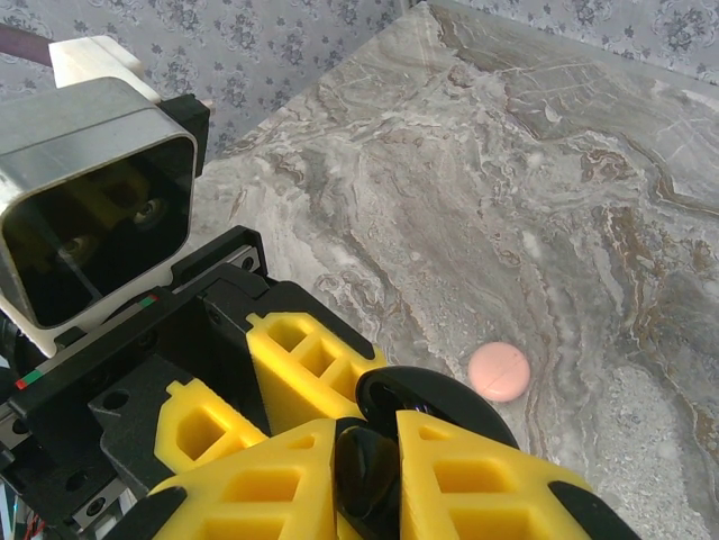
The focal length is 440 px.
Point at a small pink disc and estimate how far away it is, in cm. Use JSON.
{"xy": [497, 369], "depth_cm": 35.7}
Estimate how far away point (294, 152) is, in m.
0.606
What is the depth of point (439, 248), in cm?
45.8
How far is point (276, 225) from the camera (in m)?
0.543
